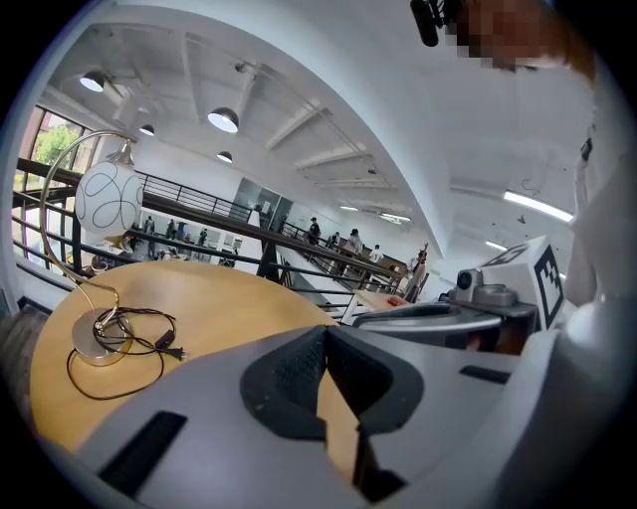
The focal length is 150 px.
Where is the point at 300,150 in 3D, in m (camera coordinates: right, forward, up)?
(-0.669, 4.363, 3.460)

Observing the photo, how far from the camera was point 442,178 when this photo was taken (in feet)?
7.75

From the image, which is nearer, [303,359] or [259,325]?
[303,359]

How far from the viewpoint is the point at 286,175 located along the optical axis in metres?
5.54

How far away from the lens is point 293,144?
13.653ft

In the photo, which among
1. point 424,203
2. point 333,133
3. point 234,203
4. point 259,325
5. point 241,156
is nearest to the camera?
point 259,325

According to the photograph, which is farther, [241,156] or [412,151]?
[241,156]

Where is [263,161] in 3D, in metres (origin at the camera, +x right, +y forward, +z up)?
(-2.132, 4.896, 3.504)

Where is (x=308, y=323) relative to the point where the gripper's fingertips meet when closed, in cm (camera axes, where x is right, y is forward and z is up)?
(-6.0, 49.5, -24.0)

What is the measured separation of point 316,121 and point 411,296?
13.879ft

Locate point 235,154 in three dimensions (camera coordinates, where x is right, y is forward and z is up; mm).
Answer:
(-2957, 4254, 3508)

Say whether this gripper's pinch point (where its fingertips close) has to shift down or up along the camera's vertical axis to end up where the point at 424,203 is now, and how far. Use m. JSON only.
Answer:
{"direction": "up", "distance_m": 0.917}

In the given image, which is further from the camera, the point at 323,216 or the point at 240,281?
the point at 323,216

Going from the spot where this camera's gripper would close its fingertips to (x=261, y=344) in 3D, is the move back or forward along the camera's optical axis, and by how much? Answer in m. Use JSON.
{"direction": "back", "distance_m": 0.034}

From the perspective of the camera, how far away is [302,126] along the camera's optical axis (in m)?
3.22

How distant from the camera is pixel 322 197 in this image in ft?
20.55

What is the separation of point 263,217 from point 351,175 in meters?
3.81

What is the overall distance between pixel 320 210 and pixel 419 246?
4151 mm

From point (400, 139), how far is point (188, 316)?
7.329 feet

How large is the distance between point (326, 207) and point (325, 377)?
639.8cm

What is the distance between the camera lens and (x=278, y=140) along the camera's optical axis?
3.98 m

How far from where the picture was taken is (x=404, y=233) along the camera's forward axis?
535.2 cm

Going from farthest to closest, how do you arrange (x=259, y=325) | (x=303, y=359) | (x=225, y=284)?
1. (x=225, y=284)
2. (x=259, y=325)
3. (x=303, y=359)

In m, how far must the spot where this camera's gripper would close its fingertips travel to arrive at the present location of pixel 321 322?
0.61

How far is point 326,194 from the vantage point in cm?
624.6

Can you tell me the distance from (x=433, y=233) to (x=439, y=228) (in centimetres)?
41.4

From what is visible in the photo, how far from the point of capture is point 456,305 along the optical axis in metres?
0.10
